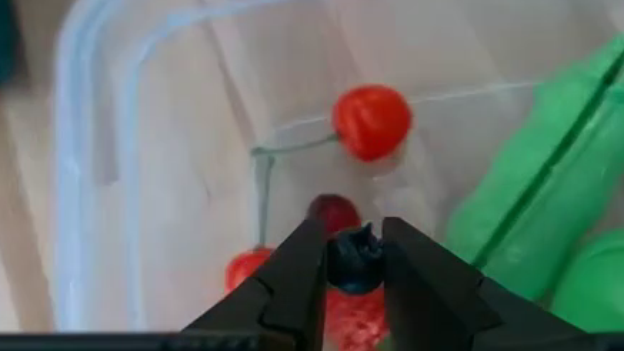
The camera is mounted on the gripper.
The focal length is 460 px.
Which of the small dark berry at column 354, row 254 or the point at column 104, row 171 is the shorter distance from the camera?
small dark berry at column 354, row 254
Report the point-to-point distance between the small dark berry at column 354, row 254 and the point at column 239, row 114. Use m. A rough figure will do.
0.09
Does the gap between the lens and the point at column 600, row 112 exceed 0.07m? Answer yes or no.
yes
Is the gap between the camera and the point at column 239, row 114 smaller than 0.086m? Answer yes or no.
no
